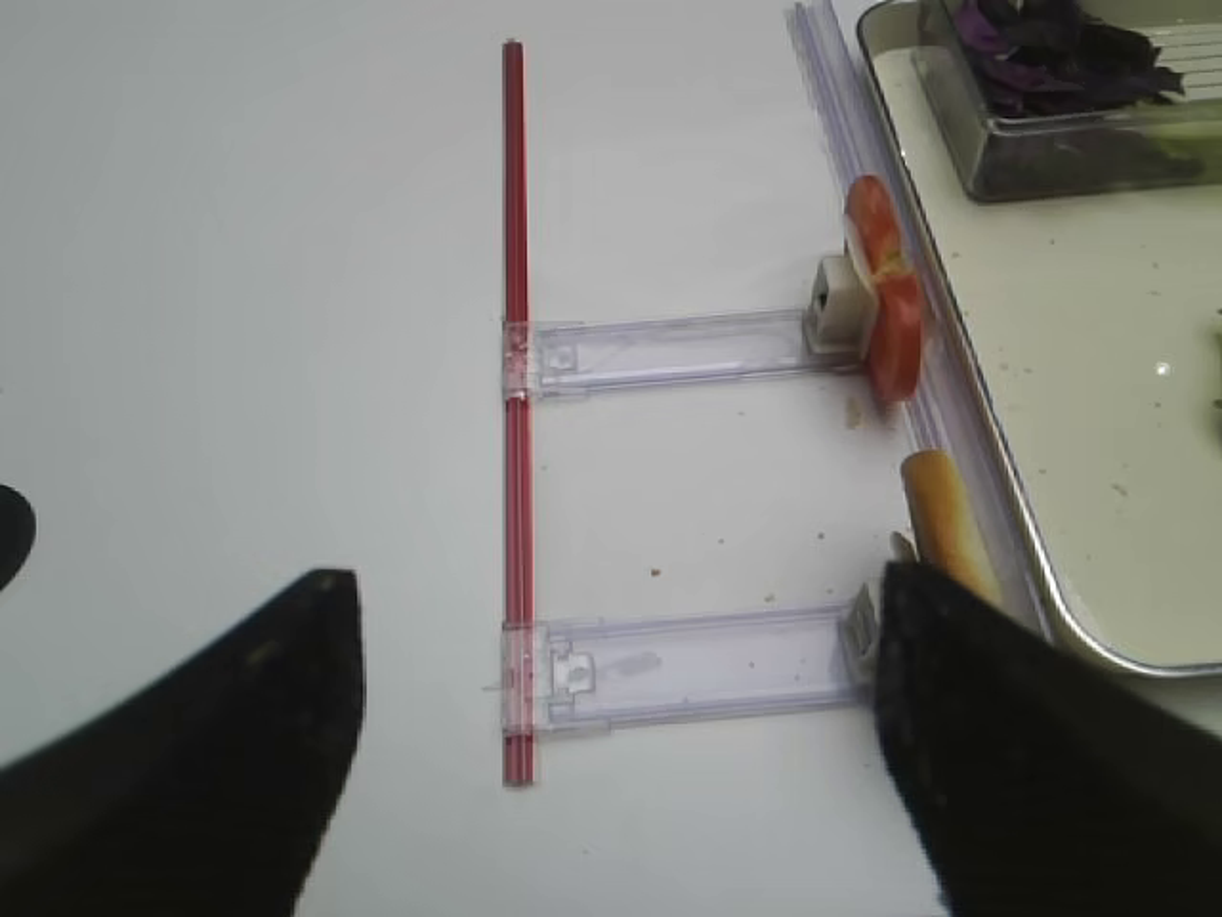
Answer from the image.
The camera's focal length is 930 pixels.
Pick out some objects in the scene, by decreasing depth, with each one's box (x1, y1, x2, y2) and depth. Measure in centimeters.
1. purple leafy vegetable: [955, 0, 1184, 118]; 45.8 cm
2. clear plastic container: [916, 0, 1222, 203]; 42.7 cm
3. clear plastic strip: [504, 309, 859, 397]; 40.9 cm
4. white tray: [859, 4, 1222, 674]; 40.3 cm
5. clear plastic strip: [789, 0, 1050, 636]; 38.2 cm
6. red tomato slice: [846, 176, 903, 275]; 36.6 cm
7. red rod: [502, 40, 535, 787]; 35.5 cm
8. red tomato slice: [867, 271, 924, 405]; 34.3 cm
9. clear plastic strip: [502, 606, 859, 736]; 33.1 cm

